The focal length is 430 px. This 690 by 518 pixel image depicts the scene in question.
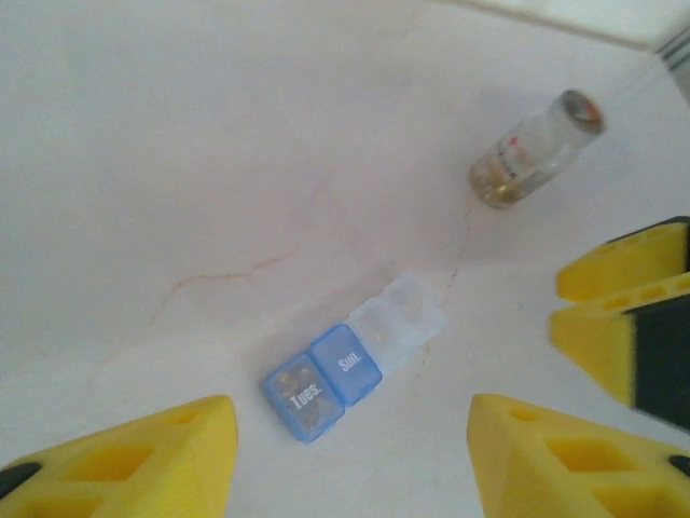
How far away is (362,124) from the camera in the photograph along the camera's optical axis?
335 millimetres

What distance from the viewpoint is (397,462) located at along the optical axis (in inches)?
9.47

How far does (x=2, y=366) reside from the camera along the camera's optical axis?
0.189 metres

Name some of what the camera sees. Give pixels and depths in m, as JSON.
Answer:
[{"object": "table", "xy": [162, 162], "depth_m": 0.258}, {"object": "pill box", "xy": [350, 372], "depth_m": 0.227}]

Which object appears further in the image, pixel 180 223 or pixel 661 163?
pixel 661 163

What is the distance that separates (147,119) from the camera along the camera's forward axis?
26.5cm

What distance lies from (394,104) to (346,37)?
75 millimetres

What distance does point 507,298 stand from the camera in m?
0.322

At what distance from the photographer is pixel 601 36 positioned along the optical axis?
23.08 inches

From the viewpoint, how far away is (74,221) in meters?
0.225

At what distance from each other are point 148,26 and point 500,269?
0.312 meters

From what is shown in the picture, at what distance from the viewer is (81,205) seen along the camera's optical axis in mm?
229

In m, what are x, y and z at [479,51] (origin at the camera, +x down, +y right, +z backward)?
(-0.217, 0.140, -0.442)

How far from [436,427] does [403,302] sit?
7.9 cm

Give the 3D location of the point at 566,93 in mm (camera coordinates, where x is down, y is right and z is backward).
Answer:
(-113, 151, -288)

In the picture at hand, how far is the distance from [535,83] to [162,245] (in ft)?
1.391

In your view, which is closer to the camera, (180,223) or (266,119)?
(180,223)

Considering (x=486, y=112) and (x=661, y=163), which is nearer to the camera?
(x=486, y=112)
